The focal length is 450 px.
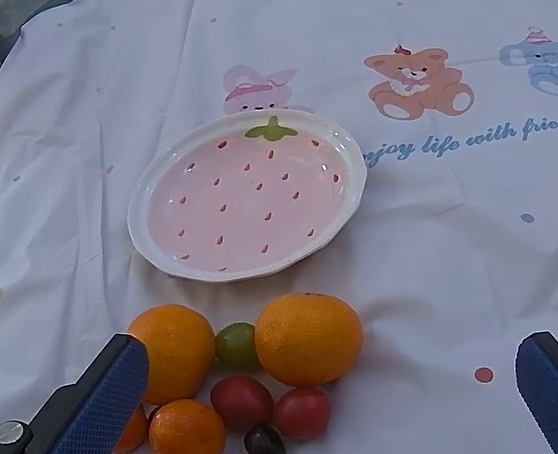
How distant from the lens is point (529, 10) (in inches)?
19.16

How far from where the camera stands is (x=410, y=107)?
40.1 centimetres

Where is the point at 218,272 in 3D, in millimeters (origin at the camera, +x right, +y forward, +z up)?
(-43, 310, -32)

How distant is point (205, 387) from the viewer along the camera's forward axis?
0.27 meters

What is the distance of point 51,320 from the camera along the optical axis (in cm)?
31.3

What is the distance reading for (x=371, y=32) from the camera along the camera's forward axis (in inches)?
20.27

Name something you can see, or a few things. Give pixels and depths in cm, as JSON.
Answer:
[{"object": "dark grape", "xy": [266, 446], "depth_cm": 22.3}, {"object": "green tomato", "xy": [235, 346], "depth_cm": 26.9}, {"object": "pink strawberry-patterned plate", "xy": [152, 236], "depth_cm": 35.5}]

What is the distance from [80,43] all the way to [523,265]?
0.64 meters

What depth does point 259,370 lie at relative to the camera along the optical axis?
0.27 metres

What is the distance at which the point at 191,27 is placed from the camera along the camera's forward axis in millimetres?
599

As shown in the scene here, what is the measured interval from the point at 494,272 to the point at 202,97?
0.37 m

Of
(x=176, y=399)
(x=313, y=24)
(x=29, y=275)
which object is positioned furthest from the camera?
(x=313, y=24)

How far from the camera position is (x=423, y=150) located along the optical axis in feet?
1.19

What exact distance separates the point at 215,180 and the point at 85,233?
0.13 meters

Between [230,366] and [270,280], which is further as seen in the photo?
[270,280]

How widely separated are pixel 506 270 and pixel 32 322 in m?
0.35

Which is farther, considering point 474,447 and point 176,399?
point 176,399

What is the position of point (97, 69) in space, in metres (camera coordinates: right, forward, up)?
(-0.266, 0.577, 0.221)
